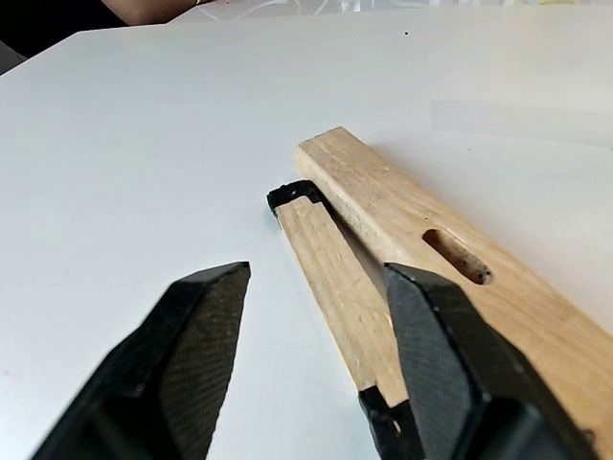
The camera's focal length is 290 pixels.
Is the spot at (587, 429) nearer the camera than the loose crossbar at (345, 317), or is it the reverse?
The spot at (587, 429).
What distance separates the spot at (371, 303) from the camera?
127 mm.
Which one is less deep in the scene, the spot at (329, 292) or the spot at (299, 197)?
The spot at (329, 292).
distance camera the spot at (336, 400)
109 mm.
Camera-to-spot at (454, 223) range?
134 mm.
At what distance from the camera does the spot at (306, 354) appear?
120 mm.
